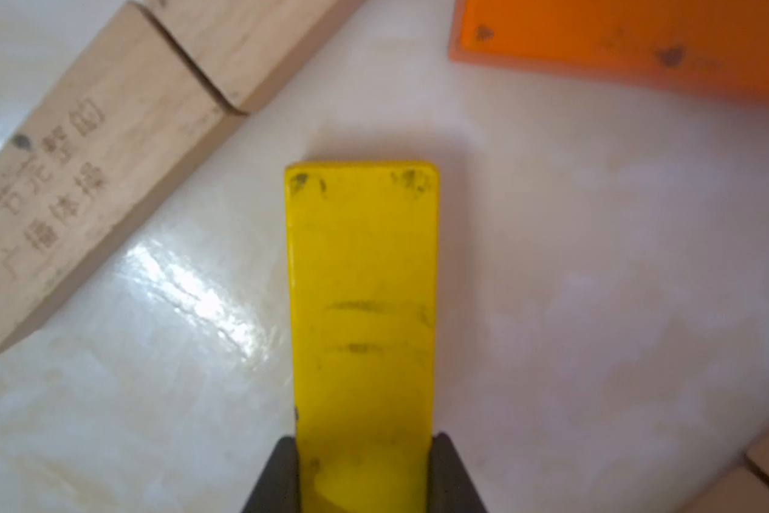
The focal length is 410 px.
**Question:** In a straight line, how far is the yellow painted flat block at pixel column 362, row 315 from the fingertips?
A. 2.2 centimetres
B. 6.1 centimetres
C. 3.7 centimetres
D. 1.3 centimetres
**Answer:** C

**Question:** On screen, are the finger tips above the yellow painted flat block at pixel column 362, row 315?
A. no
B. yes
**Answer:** A

